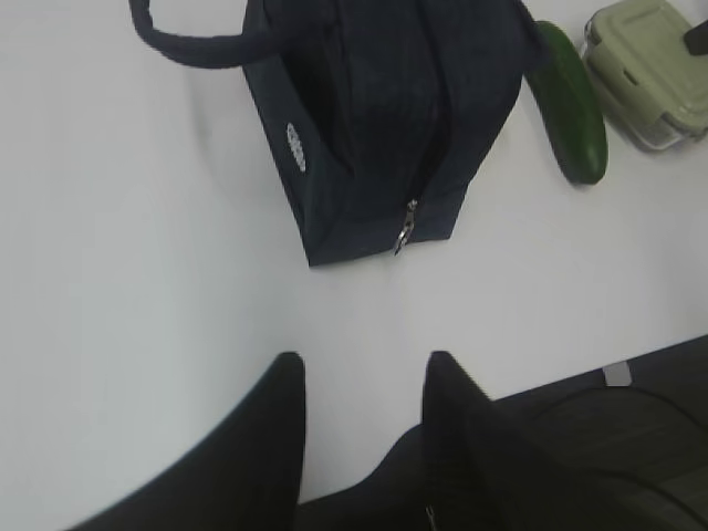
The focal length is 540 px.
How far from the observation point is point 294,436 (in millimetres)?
103

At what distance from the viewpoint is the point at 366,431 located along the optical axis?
1.240ft

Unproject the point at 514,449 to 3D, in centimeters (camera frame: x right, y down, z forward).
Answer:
(2.3, 2.9, 8.0)

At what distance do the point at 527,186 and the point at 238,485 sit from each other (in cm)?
44.5

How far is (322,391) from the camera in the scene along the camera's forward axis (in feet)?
1.259

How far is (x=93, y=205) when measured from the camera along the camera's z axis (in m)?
0.413

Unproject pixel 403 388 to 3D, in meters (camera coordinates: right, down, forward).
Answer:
(0.035, 0.102, 0.393)

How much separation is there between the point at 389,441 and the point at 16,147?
35.8 centimetres

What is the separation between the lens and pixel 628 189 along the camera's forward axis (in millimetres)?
488

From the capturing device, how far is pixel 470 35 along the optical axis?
0.967 feet

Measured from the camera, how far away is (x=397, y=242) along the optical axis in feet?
1.288

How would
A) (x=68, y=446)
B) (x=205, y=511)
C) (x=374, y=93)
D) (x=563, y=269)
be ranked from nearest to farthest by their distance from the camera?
(x=205, y=511) → (x=374, y=93) → (x=68, y=446) → (x=563, y=269)

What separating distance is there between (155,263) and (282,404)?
33.7 centimetres

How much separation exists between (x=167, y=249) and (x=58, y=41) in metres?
0.218

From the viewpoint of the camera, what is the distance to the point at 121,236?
40.7 cm

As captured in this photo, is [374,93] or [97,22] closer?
[374,93]

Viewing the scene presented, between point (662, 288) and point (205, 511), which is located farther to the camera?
point (662, 288)

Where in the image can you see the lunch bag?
[376, 111]
